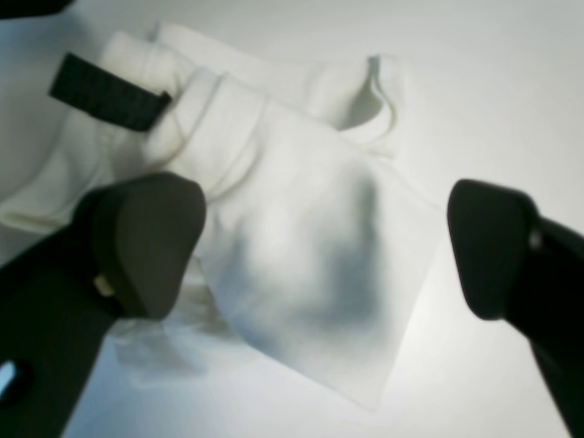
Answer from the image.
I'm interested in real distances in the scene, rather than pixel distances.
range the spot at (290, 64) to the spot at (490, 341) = 9.5 inches
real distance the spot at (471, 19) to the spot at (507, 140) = 3.7 inches
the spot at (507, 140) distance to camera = 9.1 inches
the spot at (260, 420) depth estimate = 9.2 inches
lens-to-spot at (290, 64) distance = 9.3 inches
